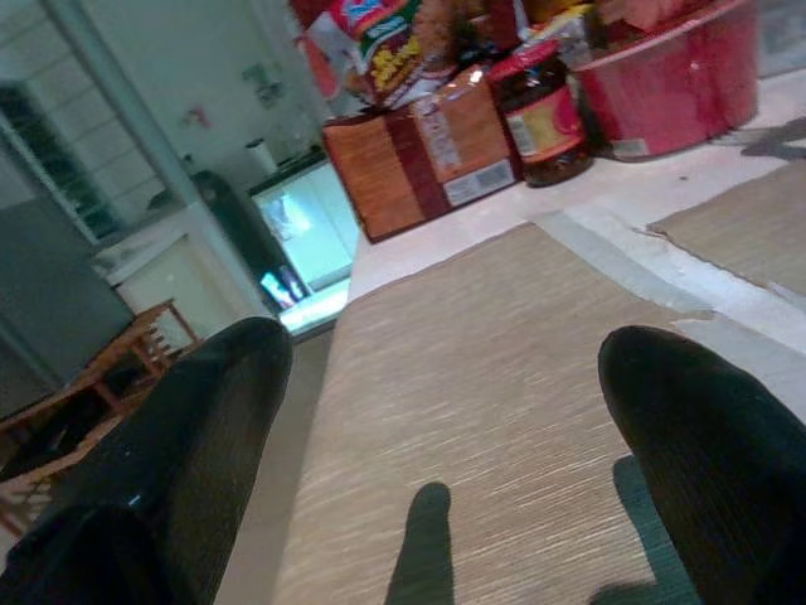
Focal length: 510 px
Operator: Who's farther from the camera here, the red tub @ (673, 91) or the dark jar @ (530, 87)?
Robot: the dark jar
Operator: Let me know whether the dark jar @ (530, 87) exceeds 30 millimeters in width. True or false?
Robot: true
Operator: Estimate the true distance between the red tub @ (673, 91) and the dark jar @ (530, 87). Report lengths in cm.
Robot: 10.5 centimeters
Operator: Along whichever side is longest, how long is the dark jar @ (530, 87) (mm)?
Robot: 109 millimeters
